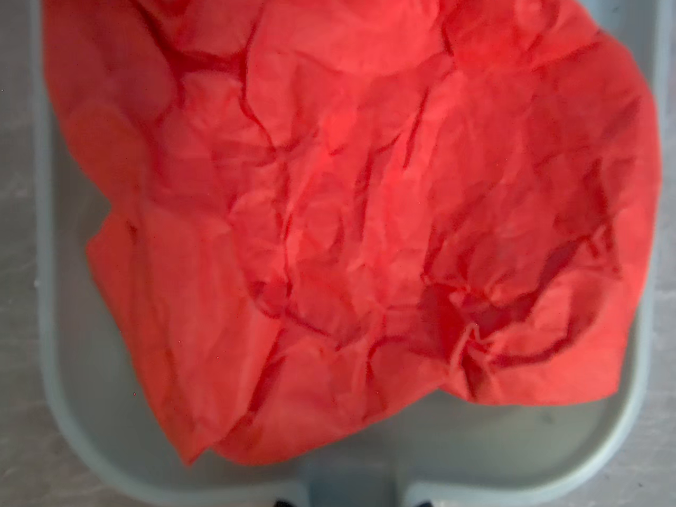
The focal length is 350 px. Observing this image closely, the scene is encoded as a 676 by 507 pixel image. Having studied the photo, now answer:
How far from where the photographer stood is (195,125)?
0.222 ft

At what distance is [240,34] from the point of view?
6.8cm

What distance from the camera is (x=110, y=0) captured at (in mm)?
64

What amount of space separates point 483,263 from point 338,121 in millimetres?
39

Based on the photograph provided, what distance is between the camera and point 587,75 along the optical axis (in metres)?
0.066

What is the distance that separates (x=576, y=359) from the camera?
6.4 centimetres

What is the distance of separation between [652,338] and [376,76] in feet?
0.333

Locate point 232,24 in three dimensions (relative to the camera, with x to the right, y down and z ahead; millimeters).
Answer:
(-19, -39, 67)

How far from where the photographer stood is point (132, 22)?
0.065m

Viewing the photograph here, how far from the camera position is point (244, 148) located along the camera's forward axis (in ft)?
0.230

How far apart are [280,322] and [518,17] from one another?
69 mm

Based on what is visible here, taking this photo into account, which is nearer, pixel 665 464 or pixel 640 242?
pixel 640 242

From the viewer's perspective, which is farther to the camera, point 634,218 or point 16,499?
point 16,499

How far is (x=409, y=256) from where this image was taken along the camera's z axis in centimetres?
7.2

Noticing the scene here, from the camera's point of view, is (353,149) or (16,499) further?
(16,499)

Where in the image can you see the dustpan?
(490, 465)

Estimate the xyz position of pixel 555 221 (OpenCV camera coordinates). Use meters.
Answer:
(0.042, -0.006, 0.066)

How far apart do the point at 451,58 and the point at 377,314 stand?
0.166 ft
